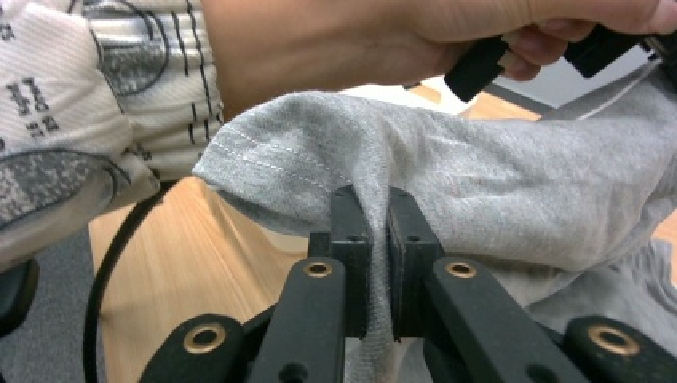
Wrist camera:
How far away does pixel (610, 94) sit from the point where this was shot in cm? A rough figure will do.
20 centimetres
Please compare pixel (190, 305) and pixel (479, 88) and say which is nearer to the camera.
pixel (479, 88)
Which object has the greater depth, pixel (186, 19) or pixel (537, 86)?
pixel (537, 86)
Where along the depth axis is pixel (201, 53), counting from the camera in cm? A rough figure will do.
16 centimetres
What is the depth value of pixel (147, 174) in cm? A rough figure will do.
17 centimetres
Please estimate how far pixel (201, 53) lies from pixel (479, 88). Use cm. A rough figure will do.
16 centimetres
